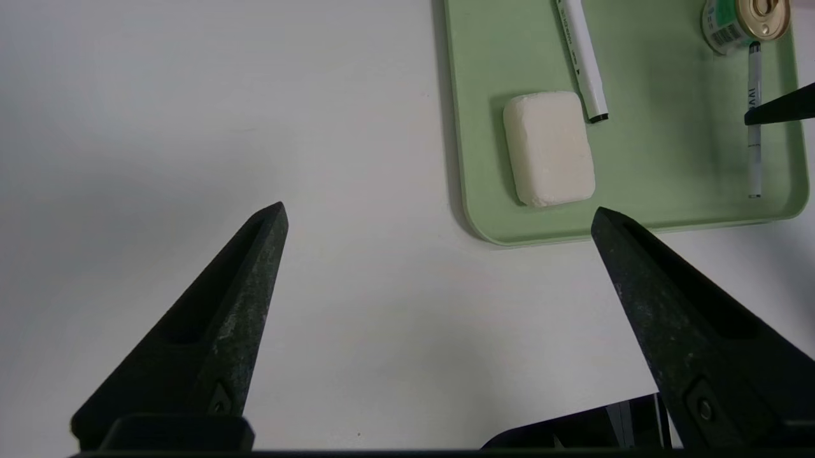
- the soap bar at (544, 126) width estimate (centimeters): 6.2
